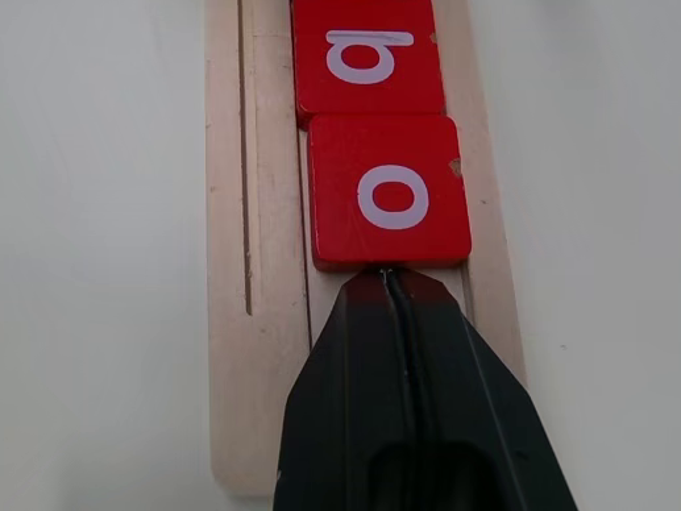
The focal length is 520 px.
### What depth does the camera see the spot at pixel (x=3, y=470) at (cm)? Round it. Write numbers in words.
ten centimetres

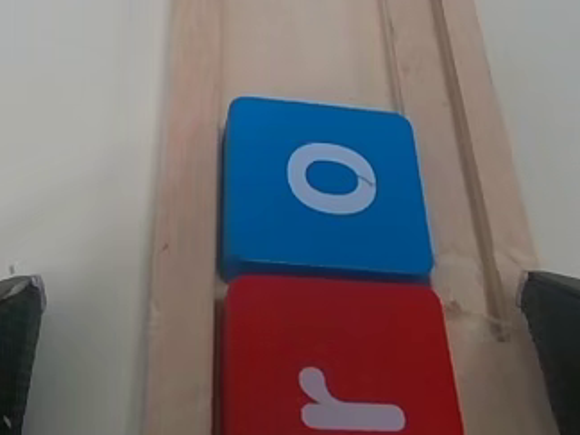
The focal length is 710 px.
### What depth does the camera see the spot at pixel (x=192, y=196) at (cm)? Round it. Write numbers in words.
eleven centimetres

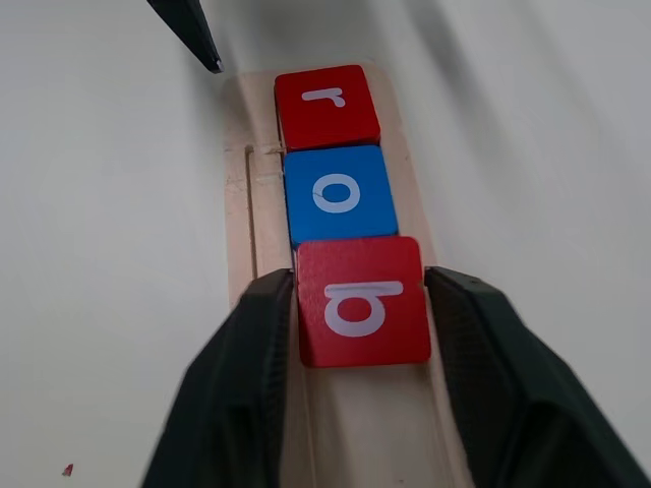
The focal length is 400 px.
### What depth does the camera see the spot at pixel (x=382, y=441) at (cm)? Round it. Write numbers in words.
ten centimetres

